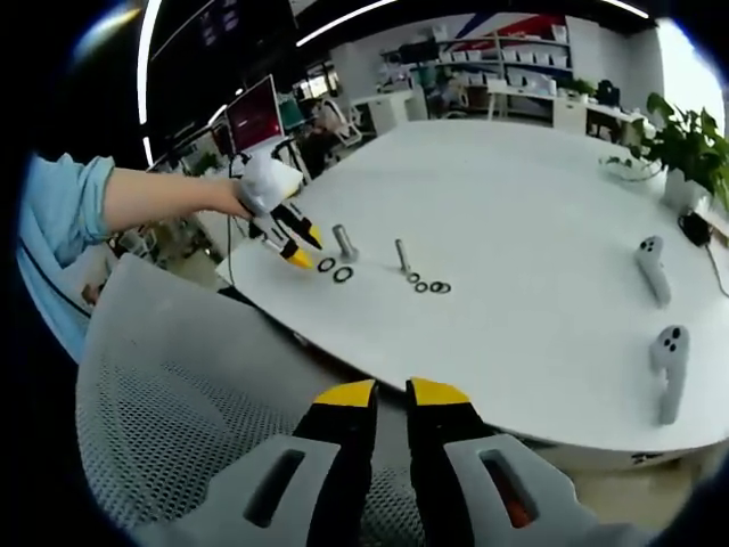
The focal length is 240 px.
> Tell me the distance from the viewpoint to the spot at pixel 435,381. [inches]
about 9.4 in
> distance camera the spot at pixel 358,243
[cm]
about 44.9 cm
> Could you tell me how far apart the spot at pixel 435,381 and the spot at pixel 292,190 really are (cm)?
about 29.2 cm
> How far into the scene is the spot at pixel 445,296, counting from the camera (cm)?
about 31.4 cm
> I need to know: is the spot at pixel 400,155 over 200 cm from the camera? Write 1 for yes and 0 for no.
0
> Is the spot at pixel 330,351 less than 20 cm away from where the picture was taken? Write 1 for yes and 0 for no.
0
